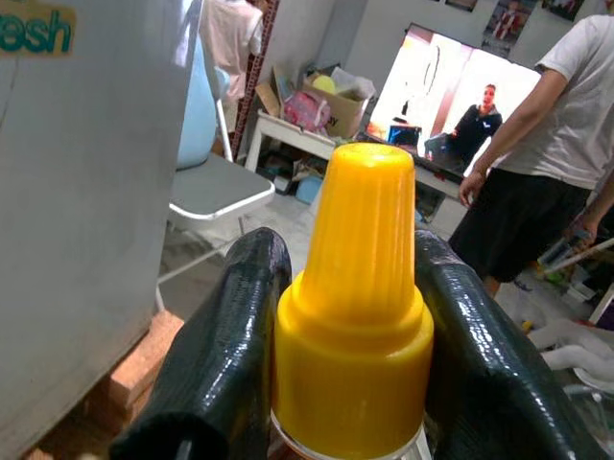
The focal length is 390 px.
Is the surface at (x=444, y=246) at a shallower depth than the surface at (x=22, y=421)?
Yes
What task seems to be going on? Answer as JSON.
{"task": "holding or picking up a container by its yellow cap"}
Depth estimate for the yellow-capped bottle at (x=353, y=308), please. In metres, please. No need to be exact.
0.06 m or so.
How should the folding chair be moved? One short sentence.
Hold it firmly by its frame and keep fingers clear of the folding joints.
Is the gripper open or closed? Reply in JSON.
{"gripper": "closed around an object"}
